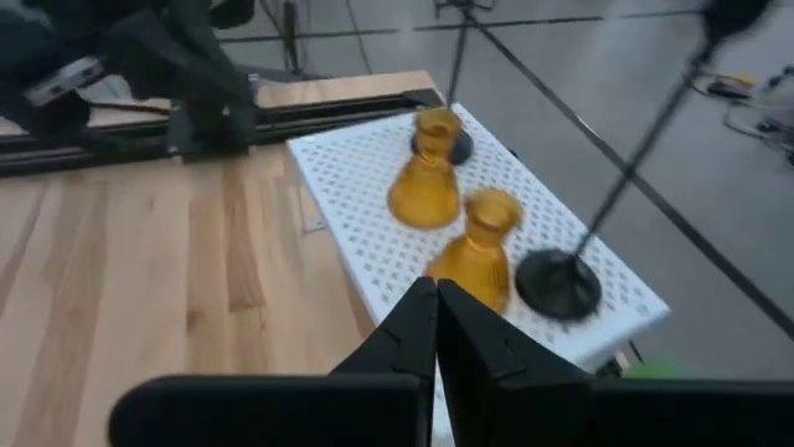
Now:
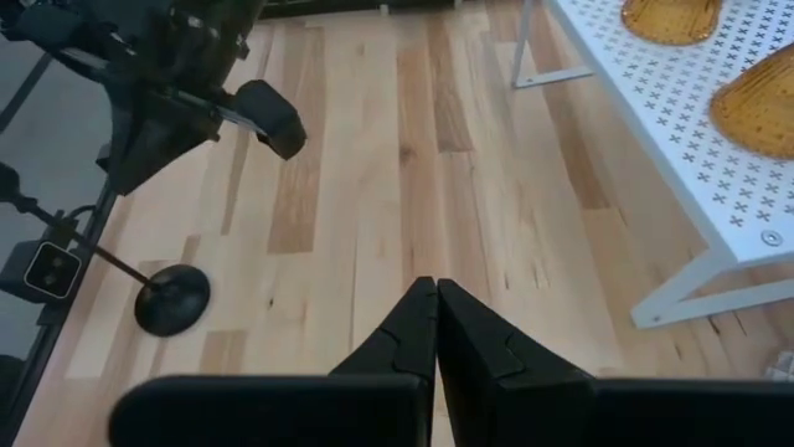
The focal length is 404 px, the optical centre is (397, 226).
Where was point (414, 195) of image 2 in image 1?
[201, 367]
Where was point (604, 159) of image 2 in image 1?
hidden
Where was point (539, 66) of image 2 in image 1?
hidden
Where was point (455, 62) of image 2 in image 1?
[249, 211]
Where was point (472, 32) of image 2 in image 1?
[266, 178]
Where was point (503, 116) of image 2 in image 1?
[294, 263]
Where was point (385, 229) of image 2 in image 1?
hidden
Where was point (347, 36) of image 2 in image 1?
[136, 190]
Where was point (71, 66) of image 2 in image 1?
moved
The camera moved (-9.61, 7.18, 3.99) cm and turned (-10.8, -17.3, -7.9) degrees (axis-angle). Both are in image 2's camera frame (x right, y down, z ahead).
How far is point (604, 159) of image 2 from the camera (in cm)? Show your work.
Match in image 1: hidden, so can't triangulate
Depth by eye ≈ 42.4 cm
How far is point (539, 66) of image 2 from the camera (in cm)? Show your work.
Match in image 1: hidden, so can't triangulate
Depth by eye ≈ 50.6 cm
